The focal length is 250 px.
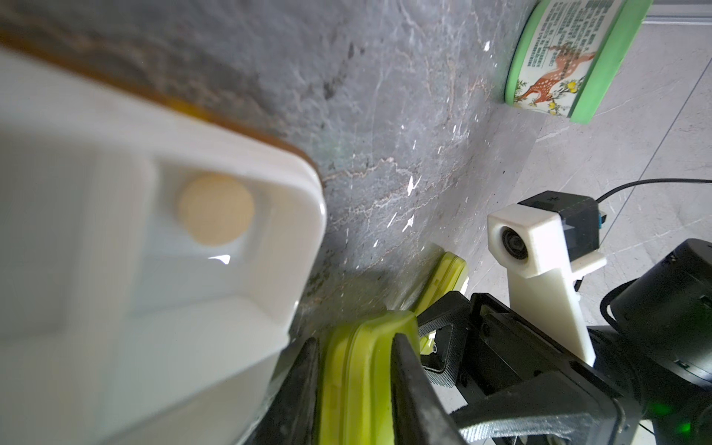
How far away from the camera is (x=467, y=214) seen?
0.812 feet

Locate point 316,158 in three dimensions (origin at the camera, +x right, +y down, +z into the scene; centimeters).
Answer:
(-1.0, -1.3, 6.3)

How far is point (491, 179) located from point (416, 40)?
0.794 ft

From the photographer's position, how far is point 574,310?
0.405 feet

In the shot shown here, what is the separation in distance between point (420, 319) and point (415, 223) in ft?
0.23

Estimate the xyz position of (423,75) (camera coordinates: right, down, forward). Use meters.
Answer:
(0.024, -0.045, 0.087)

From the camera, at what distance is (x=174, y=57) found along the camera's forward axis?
0.115 ft

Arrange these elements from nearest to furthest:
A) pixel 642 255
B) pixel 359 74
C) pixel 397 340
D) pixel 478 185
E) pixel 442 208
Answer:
pixel 359 74
pixel 397 340
pixel 442 208
pixel 478 185
pixel 642 255

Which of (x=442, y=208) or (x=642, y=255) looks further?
(x=642, y=255)

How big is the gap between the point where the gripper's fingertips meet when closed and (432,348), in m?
0.11

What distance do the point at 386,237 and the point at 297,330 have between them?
53 mm

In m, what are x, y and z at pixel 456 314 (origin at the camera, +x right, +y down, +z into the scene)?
(0.071, 0.066, 0.174)

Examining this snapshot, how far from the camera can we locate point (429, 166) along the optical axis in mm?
123

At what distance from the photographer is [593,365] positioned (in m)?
0.12

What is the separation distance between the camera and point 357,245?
9.7cm

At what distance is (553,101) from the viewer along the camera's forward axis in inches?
6.25

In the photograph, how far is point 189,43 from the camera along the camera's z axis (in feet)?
0.12

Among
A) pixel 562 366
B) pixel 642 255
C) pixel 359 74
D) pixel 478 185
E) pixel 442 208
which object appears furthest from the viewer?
pixel 642 255

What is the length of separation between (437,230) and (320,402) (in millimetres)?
140

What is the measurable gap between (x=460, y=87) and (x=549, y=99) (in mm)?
90

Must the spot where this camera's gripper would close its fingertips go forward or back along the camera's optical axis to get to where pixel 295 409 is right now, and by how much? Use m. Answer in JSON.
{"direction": "back", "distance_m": 0.038}

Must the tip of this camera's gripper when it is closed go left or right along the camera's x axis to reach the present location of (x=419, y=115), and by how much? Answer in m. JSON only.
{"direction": "right", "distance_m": 0.025}

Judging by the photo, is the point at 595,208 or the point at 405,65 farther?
the point at 595,208

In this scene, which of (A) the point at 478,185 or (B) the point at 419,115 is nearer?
(B) the point at 419,115

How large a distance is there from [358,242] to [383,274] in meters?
0.04

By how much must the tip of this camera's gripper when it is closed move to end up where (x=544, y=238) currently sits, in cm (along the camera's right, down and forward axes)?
(9.2, -3.9, 2.5)

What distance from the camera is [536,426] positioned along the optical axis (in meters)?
0.10
